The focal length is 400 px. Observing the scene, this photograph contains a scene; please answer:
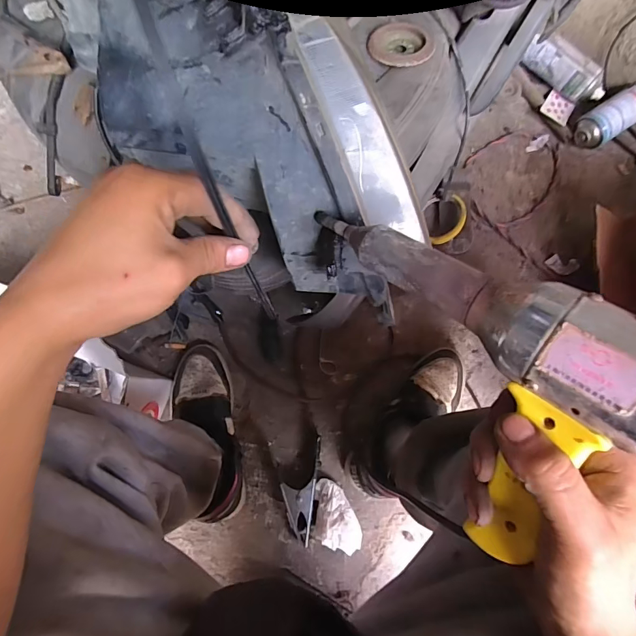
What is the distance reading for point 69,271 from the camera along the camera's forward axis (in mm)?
181

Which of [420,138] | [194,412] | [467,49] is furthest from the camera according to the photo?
[194,412]

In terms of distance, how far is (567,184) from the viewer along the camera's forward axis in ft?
2.531

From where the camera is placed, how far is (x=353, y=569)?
64.7 centimetres

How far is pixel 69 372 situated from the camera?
25.79 inches

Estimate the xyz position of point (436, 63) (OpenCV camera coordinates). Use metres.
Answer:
(0.142, -0.306, 0.483)

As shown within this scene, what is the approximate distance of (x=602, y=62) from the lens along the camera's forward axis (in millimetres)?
742

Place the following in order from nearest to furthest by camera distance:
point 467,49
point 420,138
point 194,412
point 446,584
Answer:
point 446,584 → point 420,138 → point 467,49 → point 194,412

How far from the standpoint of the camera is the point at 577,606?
0.187 meters

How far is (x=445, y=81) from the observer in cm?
47.4

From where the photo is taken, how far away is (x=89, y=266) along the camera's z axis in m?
0.183

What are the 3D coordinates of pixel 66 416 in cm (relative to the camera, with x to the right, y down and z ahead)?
(-18.2, 7.2, 29.1)

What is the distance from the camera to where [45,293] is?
176mm

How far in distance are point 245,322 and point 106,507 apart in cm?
44.0

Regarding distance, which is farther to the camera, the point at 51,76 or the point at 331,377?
the point at 331,377

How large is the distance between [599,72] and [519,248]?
0.349m

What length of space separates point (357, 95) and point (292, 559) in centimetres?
65.6

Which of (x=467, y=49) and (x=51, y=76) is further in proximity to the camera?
(x=467, y=49)

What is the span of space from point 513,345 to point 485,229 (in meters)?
0.621

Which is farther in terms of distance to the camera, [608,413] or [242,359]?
[242,359]

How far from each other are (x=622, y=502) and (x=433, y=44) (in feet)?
1.712

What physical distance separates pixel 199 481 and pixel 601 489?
1.318 feet

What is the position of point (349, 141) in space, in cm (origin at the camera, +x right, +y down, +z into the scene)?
(2.4, -13.5, 30.7)
